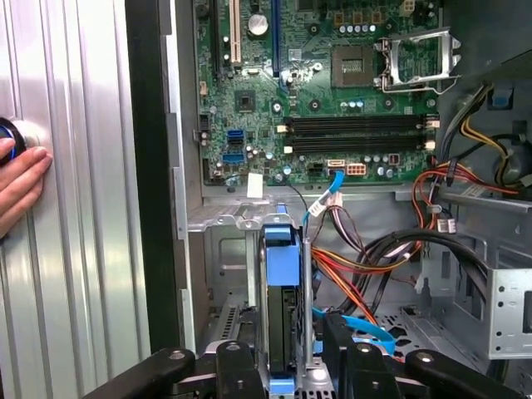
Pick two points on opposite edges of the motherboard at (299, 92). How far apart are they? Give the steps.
True size ≈ 24.4 cm
Edges: (199, 92), (434, 92)
Size in pixels = 434 - 199 = 235 px
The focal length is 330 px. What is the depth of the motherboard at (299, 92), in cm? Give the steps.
Distance from the camera = focal length · true size / size in pixels = 330 · 24.4 / 235 = 34.3 cm
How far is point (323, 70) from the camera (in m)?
0.340
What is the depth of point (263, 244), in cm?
22.5
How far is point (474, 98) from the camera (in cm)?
32.5
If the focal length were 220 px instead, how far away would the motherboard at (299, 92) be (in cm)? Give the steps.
Distance from the camera = focal length · true size / size in pixels = 220 · 24.4 / 235 = 22.8 cm
